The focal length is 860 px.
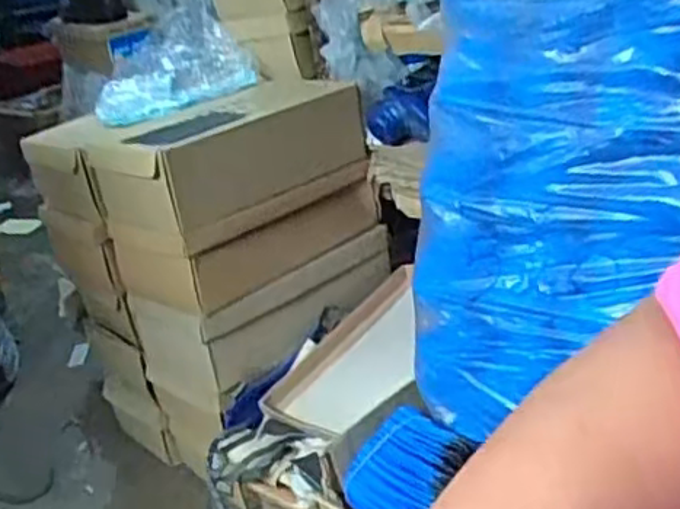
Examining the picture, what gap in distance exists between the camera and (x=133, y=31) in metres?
1.982

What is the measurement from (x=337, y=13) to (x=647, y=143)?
546 mm

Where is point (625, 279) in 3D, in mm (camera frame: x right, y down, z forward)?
(227, 20, 692)

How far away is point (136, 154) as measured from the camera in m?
0.970

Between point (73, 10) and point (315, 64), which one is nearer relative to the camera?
point (315, 64)

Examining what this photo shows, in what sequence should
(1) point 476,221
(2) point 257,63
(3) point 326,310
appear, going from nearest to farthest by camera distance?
1. (1) point 476,221
2. (3) point 326,310
3. (2) point 257,63

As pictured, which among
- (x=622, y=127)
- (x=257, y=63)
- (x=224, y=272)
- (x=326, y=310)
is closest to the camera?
(x=622, y=127)

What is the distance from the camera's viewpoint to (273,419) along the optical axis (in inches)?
40.83

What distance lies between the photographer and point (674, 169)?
65.1cm

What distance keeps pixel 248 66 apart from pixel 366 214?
28.8 cm

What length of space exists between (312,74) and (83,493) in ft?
2.231

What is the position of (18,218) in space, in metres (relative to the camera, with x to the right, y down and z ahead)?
(-0.855, -0.095, 2.262)

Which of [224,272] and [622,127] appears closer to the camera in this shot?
[622,127]

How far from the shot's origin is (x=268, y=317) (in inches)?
42.17

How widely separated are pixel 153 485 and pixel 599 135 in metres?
0.849

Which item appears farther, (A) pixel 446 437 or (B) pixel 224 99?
(B) pixel 224 99

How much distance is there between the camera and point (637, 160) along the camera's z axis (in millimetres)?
659

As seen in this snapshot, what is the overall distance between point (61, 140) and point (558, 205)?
668 mm

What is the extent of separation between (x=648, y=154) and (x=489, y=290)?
19.3 cm

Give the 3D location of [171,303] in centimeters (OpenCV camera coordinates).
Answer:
(-20.3, 5.9, 102.9)

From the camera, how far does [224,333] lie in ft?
3.370

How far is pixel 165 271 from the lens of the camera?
1003mm

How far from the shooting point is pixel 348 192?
3.746ft
